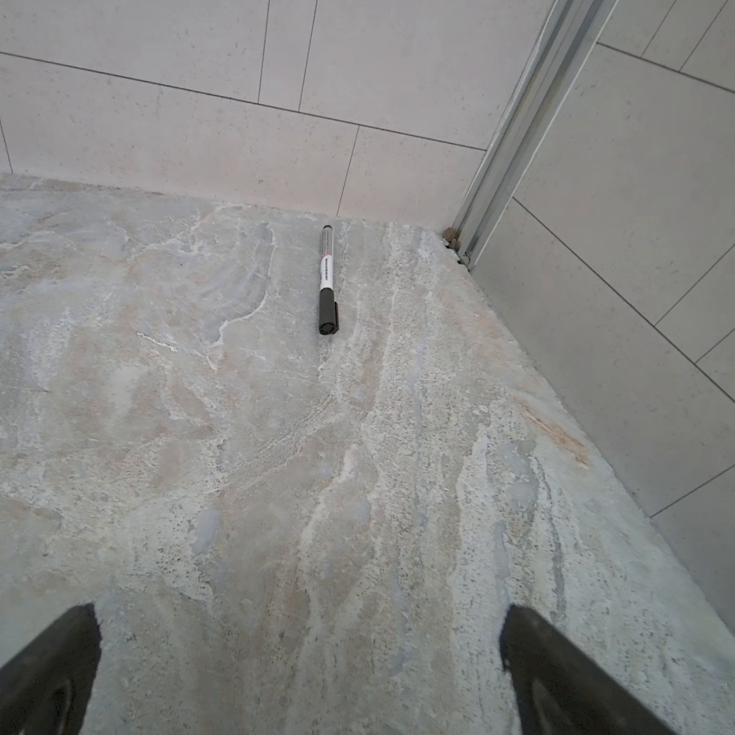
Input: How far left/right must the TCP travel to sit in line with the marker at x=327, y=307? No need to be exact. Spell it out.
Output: Right: thirteen millimetres
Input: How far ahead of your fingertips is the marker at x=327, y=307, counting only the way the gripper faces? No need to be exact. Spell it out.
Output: Two hundred eighteen millimetres
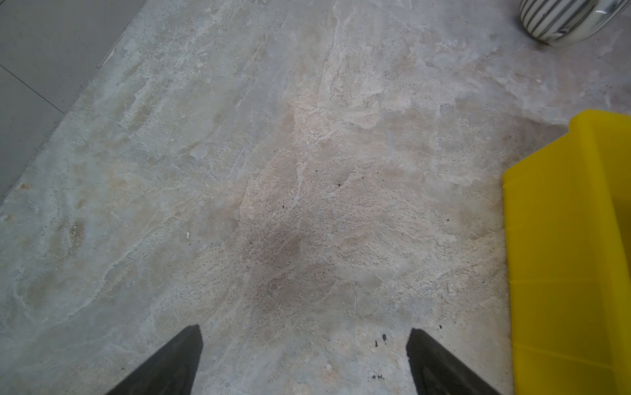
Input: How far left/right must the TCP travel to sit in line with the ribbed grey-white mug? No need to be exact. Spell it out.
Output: Right: two hundred eighty-eight millimetres
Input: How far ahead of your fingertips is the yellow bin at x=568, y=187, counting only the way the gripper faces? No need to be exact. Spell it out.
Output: Eighty-three millimetres
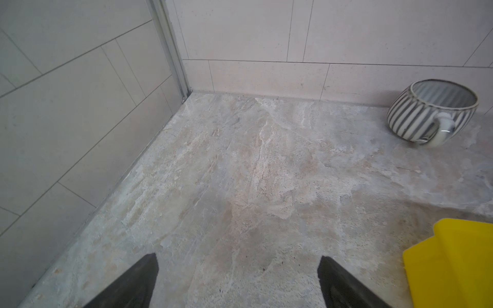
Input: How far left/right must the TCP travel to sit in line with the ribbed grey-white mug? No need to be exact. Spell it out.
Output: Right: two hundred eighty-seven millimetres
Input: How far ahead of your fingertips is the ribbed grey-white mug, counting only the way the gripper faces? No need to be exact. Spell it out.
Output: One hundred ninety-nine millimetres
